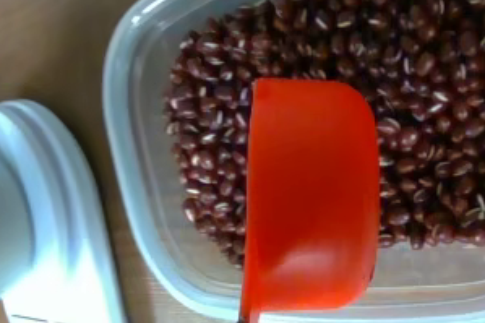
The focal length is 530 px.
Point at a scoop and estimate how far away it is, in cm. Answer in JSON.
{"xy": [313, 158], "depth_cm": 10.4}
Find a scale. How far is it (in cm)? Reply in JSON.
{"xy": [65, 307], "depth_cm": 36.6}
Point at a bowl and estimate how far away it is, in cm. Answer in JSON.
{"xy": [454, 288], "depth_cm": 13.4}
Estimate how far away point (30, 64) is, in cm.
38.9
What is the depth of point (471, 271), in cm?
15.7
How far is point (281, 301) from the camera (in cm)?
10.5
